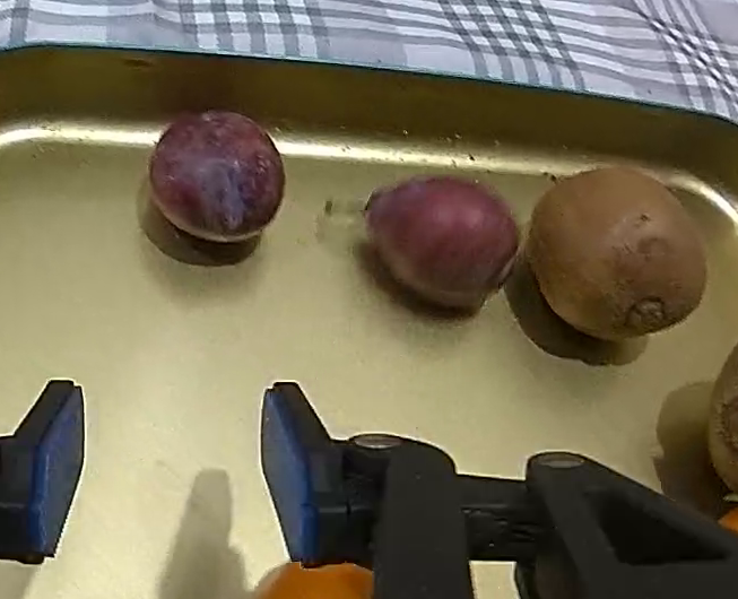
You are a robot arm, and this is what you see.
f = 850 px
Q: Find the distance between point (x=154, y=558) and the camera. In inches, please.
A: 7.7
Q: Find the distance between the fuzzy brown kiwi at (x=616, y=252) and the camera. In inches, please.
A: 9.3
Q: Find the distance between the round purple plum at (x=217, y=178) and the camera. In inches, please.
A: 8.7
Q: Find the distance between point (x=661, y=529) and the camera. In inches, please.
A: 3.5
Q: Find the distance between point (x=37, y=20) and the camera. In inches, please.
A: 9.4
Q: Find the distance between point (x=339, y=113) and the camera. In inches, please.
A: 10.5
